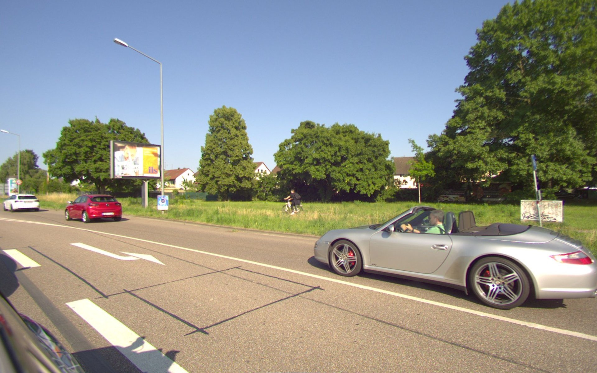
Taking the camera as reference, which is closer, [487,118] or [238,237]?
[238,237]

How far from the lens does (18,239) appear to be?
33.7 ft

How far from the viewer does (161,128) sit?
19.7 metres

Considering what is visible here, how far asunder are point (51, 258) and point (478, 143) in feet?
106

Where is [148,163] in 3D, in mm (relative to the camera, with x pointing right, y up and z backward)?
(-12010, 1720, -25544)

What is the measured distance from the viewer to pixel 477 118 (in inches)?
1325

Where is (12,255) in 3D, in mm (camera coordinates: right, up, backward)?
(-6821, -1636, -7514)

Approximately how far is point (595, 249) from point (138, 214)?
70.3 ft

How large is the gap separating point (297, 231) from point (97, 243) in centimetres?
625

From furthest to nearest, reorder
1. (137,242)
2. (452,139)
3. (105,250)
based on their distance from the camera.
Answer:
(452,139), (137,242), (105,250)

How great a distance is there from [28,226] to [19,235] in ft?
14.7

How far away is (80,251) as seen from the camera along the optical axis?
7.95 meters

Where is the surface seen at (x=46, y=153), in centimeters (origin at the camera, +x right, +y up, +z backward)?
(-4351, 554, -5465)

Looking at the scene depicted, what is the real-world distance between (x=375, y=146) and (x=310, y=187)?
42.8 feet

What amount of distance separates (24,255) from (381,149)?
3436 centimetres

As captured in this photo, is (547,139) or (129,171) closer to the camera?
(129,171)

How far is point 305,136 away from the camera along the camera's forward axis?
3767 cm

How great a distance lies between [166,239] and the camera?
10.3 metres

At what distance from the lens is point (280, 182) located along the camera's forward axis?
5120 cm

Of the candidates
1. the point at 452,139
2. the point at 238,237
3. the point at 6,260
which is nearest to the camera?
the point at 6,260

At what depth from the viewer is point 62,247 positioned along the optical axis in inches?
336

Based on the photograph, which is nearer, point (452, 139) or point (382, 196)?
point (452, 139)

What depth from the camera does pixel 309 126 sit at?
140ft
